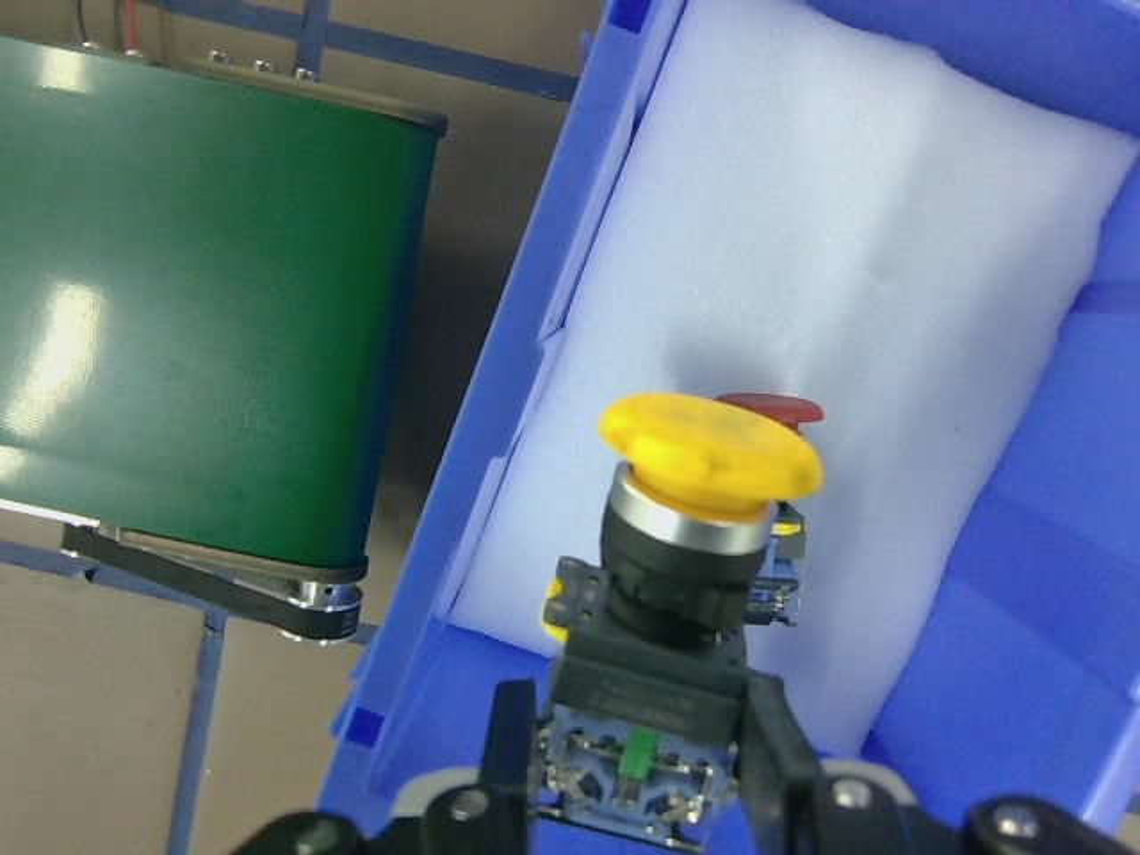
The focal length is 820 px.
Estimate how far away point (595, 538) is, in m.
0.30
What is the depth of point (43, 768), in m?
0.34
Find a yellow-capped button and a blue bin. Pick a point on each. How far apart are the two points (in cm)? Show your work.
Yellow-capped button: at (709, 458), depth ≈ 14.1 cm
Blue bin: at (1016, 693), depth ≈ 24.4 cm
Gap across the image ≈ 13.0 cm
Depth gap = 24.4 − 14.1 = 10.3 cm
Straight-line distance = √(gap across the image² + depth gap²) = √(13.0² + 10.3²) = 16.6 cm
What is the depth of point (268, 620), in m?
0.29
